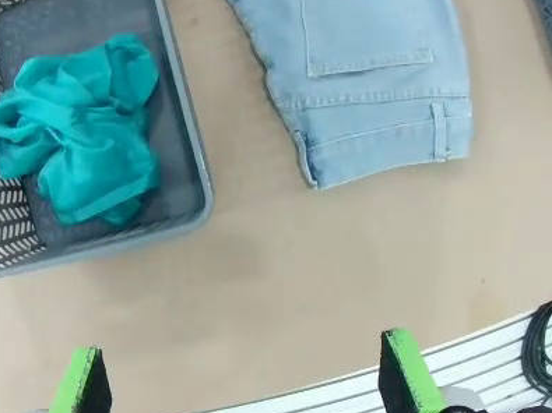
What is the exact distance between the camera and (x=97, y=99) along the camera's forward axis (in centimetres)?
42.3

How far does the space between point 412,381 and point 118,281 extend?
45.2 cm

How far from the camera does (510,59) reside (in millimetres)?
516

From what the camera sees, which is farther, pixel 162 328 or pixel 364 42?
pixel 162 328

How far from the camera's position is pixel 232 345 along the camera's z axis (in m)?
0.524

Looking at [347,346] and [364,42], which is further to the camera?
[347,346]

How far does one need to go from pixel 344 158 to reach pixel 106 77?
23.6cm

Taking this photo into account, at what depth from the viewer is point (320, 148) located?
0.485 meters

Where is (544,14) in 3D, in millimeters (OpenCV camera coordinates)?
(319, -218, 504)

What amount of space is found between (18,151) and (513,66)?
1.732ft

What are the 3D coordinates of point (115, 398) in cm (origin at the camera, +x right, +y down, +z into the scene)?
(-17.8, 22.0, 52.4)

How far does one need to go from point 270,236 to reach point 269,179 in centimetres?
5.9

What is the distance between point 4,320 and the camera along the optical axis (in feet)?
1.697

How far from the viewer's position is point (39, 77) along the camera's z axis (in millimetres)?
415

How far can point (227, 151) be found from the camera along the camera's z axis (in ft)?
1.685

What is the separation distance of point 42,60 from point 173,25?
15.1 cm

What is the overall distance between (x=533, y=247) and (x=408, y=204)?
0.536 feet

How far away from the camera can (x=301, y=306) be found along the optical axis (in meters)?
0.523

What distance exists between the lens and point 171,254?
20.36 inches

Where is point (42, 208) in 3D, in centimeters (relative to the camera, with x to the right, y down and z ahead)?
(-25.3, 0.4, 51.0)
